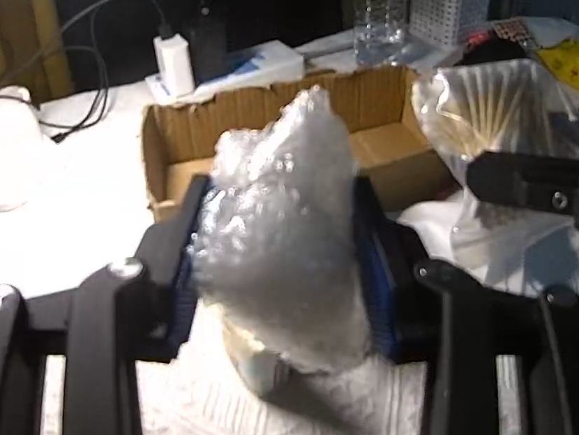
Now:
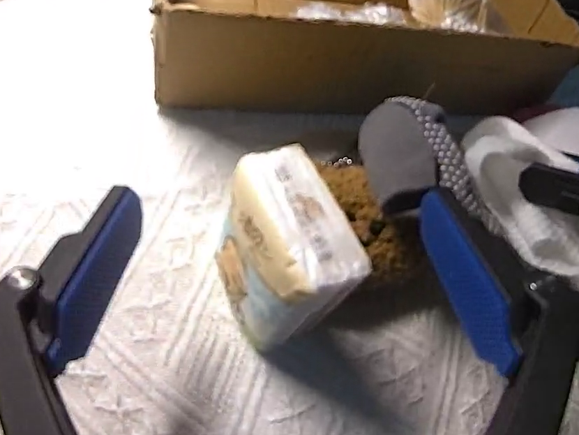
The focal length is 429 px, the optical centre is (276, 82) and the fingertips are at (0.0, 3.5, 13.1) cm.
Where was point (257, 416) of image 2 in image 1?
out of view
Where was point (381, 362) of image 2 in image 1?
[340, 393]
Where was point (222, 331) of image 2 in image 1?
[235, 389]
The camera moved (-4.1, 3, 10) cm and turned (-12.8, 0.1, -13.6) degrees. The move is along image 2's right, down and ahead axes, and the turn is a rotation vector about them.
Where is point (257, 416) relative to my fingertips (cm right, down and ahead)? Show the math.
Same point in image 1: out of view, so can't triangulate
Estimated depth ≈ 11.5 cm
Right of the camera ≈ -0.7 cm
Down from the camera ≈ 11.5 cm
From the fingertips = (right, down, depth) − fingertips = (-0.7, 11.5, 11.5) − (0.0, 3.5, 13.1) = (-0.7, 8.0, -1.6) cm
Between the fingers? no
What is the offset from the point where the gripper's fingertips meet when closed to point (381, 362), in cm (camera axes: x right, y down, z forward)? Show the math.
Same point in image 1: (340, 393)
Lens distortion: too large to triangulate
Estimated depth ≈ 13.6 cm
Right of the camera ≈ 4.0 cm
Down from the camera ≈ 10.8 cm
From the fingertips = (right, down, depth) − fingertips = (4.0, 10.8, 13.6) − (0.0, 3.5, 13.1) = (4.0, 7.3, 0.5) cm
Between the fingers? no
